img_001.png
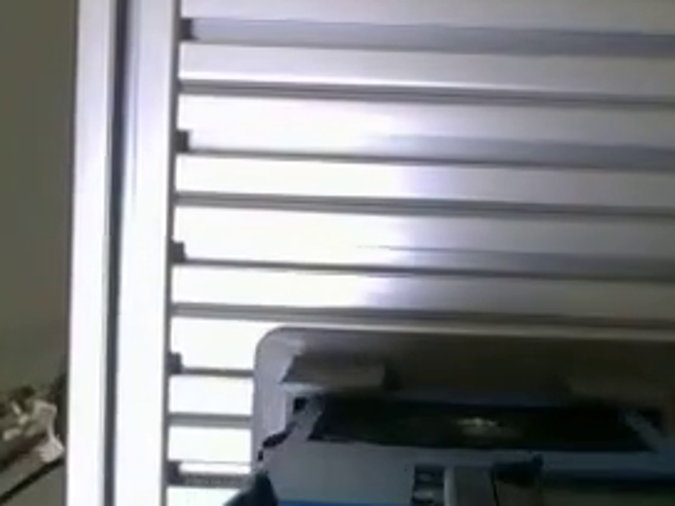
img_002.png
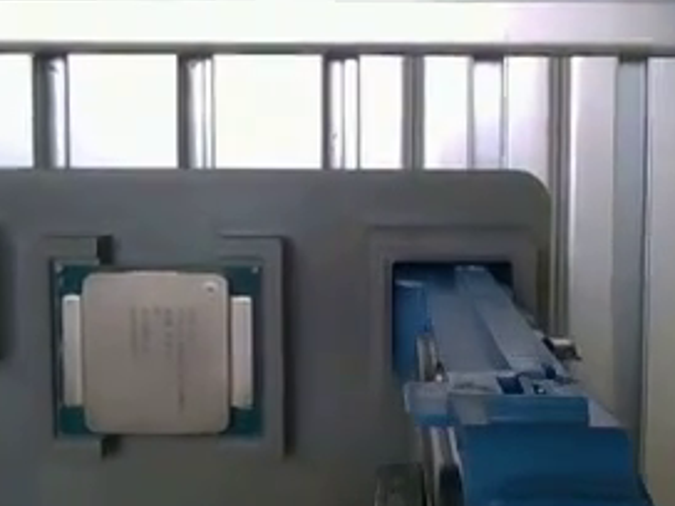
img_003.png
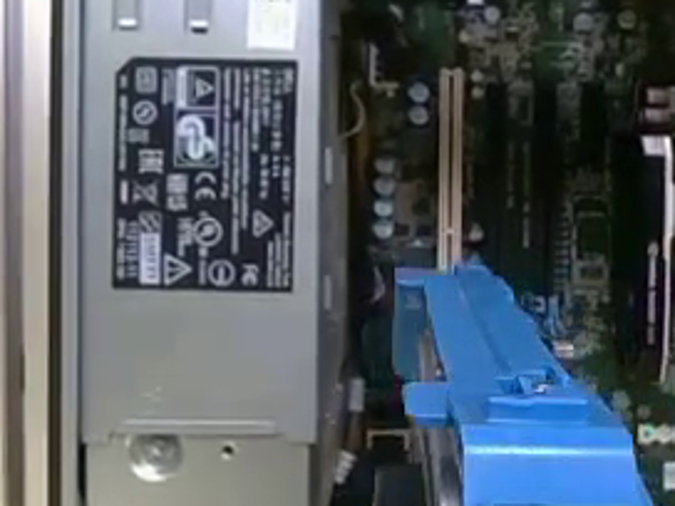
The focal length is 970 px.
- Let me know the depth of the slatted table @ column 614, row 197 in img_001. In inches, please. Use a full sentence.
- The camera's distance to the slatted table @ column 614, row 197 in img_001 comes out to 13.4 in.
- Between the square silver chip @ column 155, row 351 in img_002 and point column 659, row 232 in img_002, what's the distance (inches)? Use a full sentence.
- Measured in 3D, the distance from the square silver chip @ column 155, row 351 in img_002 to point column 659, row 232 in img_002 is 5.5 in.
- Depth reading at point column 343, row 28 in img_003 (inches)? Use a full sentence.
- The depth of point column 343, row 28 in img_003 is 13.9 in.
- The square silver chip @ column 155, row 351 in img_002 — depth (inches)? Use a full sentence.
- The distance between the lens and the square silver chip @ column 155, row 351 in img_002 is 10.0 in.
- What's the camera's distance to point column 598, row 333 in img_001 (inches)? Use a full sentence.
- Seen from the camera, point column 598, row 333 in img_001 lies at a depth of 13.5 in.
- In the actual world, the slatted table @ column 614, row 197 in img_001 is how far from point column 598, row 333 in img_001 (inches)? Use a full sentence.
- A straight line from the slatted table @ column 614, row 197 in img_001 to point column 598, row 333 in img_001 would be 1.9 in long.
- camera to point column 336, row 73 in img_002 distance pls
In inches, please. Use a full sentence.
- Point column 336, row 73 in img_002 lies at roughly 10.5 in from the camera.
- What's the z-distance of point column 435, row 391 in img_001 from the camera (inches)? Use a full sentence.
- Along the camera's viewing axis, point column 435, row 391 in img_001 is 13.6 in out.
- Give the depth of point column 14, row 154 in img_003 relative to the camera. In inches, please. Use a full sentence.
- Along the camera's viewing axis, point column 14, row 154 in img_003 is 17.6 in out.
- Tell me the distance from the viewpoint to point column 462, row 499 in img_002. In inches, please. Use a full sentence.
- Looking through the camera, point column 462, row 499 in img_002 is about 4.4 in away.
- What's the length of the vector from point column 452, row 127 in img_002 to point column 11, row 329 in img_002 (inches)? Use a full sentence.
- The direct distance between point column 452, row 127 in img_002 and point column 11, row 329 in img_002 works out to 5.2 in.
